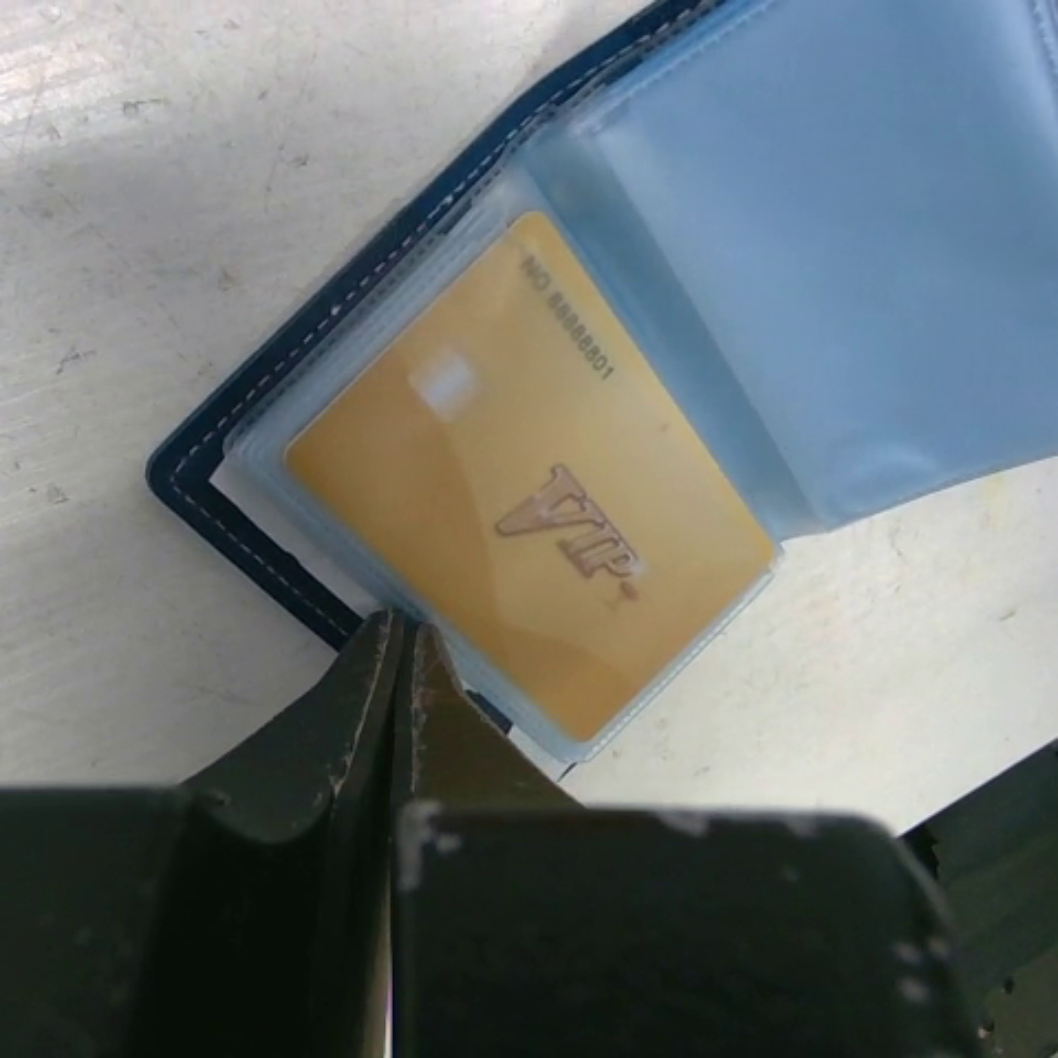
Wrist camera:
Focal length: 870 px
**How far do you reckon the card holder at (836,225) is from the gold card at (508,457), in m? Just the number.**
0.061

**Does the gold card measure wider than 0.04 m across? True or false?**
true

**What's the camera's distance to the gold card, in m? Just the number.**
0.140

